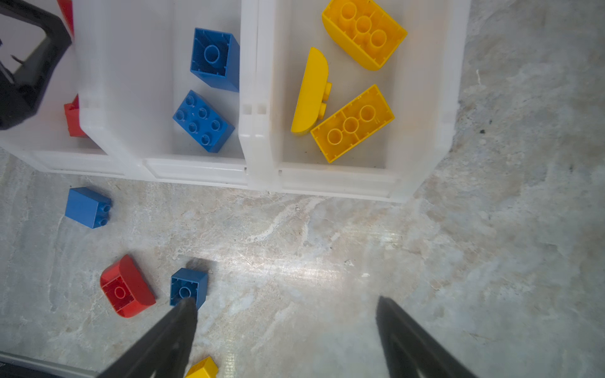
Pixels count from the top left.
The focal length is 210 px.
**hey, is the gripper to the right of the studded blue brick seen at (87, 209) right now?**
yes

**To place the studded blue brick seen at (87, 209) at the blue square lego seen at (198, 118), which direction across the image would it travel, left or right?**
right

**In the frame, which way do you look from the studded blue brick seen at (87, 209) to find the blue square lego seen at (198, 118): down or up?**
up

